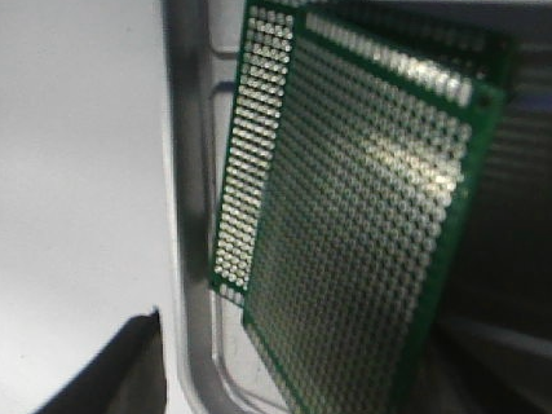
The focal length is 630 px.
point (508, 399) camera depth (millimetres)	84
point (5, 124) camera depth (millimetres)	226
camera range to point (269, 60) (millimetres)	139
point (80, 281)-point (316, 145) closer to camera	point (316, 145)
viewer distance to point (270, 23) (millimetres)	137
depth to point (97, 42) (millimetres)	183
